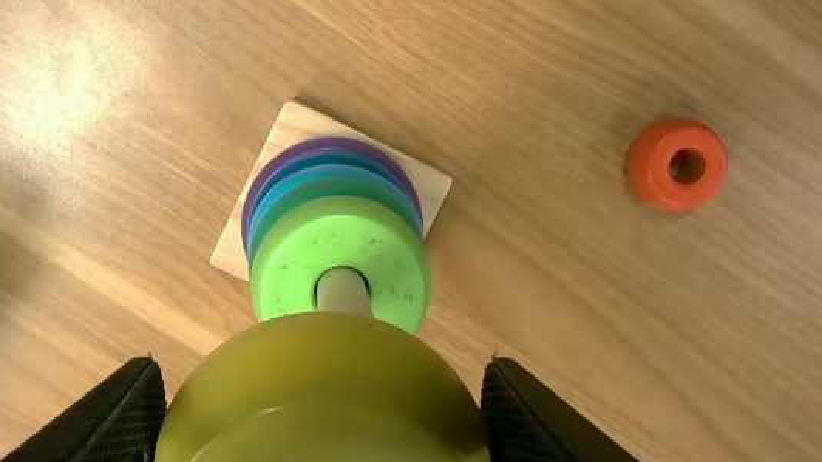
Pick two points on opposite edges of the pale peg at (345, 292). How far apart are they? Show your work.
Real size ~ 1.5 cm
Opposite edges: (314, 292), (368, 292)
Size in the image = 368 - 314 = 54 px
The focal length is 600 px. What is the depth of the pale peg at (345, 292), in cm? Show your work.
Distance = focal length * real size / size in the image = 600 * 1.5 / 54 = 16.7 cm
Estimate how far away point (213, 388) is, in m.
0.084
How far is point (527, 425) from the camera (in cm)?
7.4
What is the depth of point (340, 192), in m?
0.191
